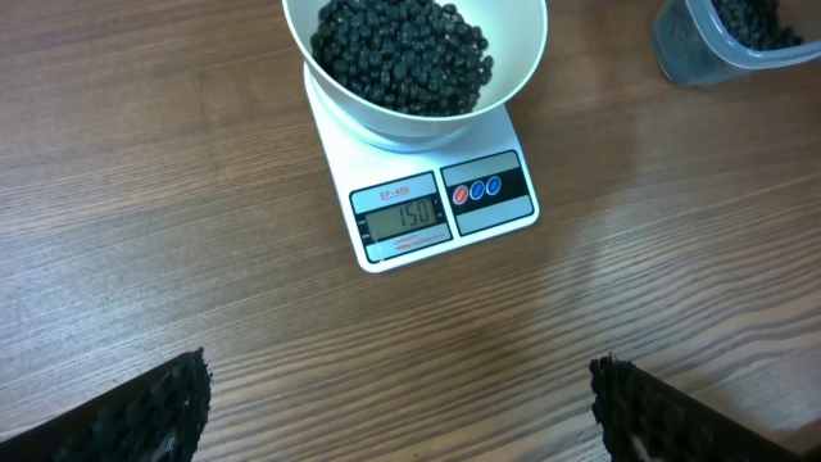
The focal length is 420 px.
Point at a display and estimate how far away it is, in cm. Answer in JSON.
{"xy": [412, 216], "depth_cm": 31.3}
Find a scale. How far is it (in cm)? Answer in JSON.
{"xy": [431, 200], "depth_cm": 31.7}
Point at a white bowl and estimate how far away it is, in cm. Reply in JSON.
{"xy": [511, 21], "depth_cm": 30.0}
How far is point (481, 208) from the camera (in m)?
0.326
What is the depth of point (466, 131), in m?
0.329
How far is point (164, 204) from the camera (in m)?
0.301
